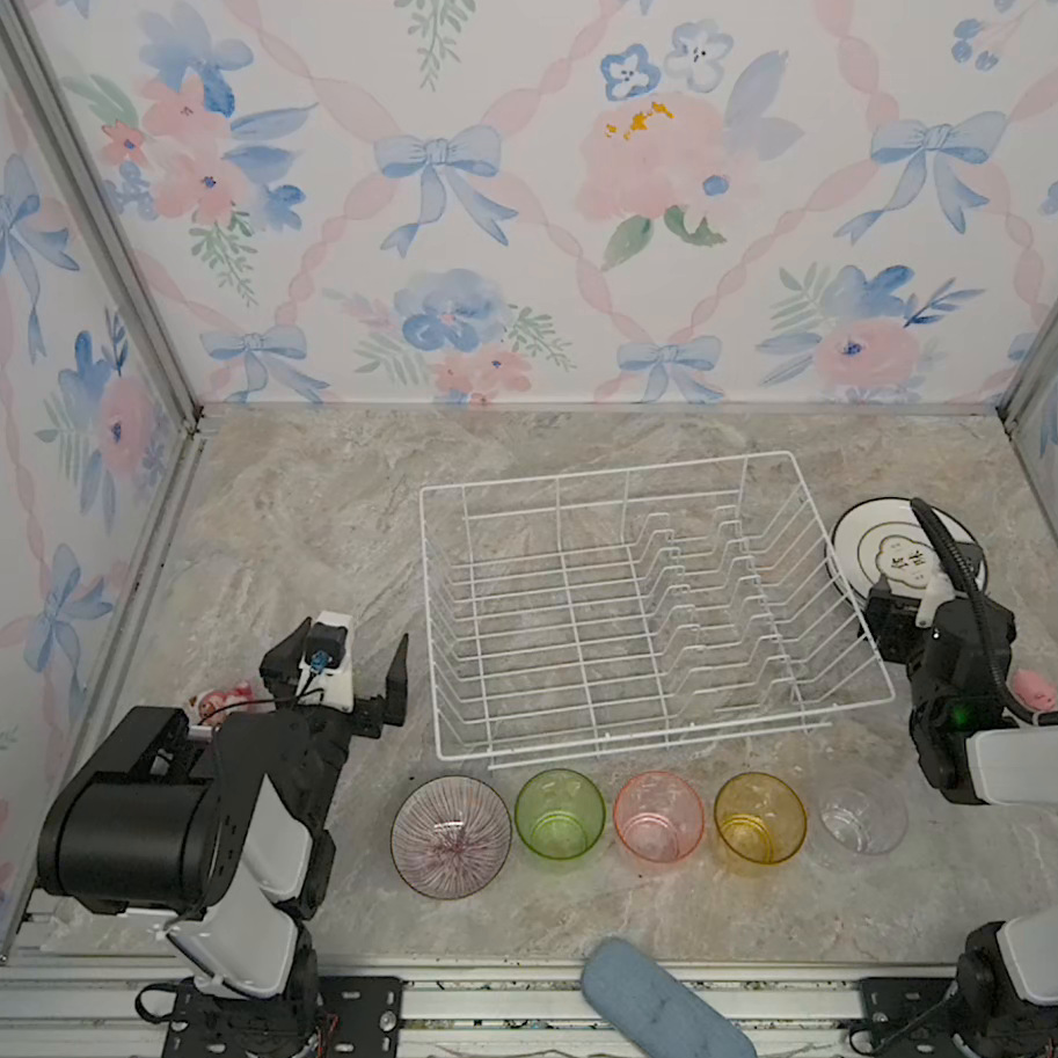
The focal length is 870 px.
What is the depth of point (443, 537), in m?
1.09
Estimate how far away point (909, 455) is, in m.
1.18
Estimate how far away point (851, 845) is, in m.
0.85
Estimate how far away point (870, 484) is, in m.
1.15
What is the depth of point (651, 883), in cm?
83.2
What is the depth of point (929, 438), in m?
1.20
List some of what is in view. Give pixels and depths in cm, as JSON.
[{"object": "yellow plastic cup", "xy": [760, 818], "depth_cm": 85.8}, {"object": "green plastic cup", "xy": [561, 812], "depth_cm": 86.3}, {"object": "clear glass cup", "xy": [854, 821], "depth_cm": 86.6}, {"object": "pink plastic cup", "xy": [659, 817], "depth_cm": 86.3}]
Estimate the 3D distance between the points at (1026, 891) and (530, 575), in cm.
60.0
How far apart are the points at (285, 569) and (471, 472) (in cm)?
27.0
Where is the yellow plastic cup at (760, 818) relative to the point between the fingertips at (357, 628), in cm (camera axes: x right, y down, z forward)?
40.6, 18.4, -2.8
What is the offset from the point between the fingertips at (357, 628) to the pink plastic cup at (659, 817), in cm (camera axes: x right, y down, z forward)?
30.7, 18.5, -2.3
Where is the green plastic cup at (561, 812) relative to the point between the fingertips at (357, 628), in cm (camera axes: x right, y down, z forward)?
20.9, 18.0, -2.3
